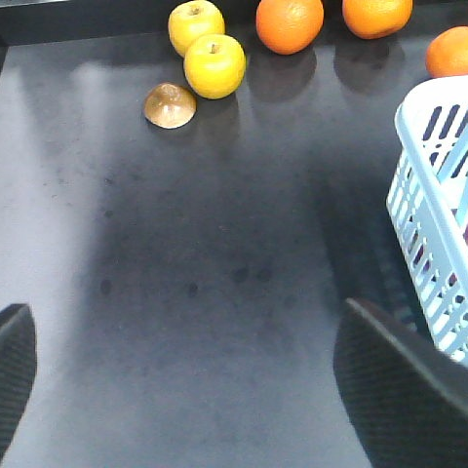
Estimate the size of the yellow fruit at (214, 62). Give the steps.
Actual span ~ 8.1 cm
Opposite edges: (214, 34), (214, 98)
Span in the image = 98 - 34 = 64 px
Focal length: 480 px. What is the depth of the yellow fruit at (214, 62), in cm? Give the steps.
Depth = focal length * actual span / span in the image = 480 * 8.1 / 64 = 60.8 cm
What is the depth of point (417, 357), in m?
0.090
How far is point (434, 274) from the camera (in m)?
0.419
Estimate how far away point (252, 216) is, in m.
0.543
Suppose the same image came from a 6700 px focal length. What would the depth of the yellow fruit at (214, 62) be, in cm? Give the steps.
Depth = focal length * actual span / span in the image = 6700 * 8.1 / 64 = 848.0 cm
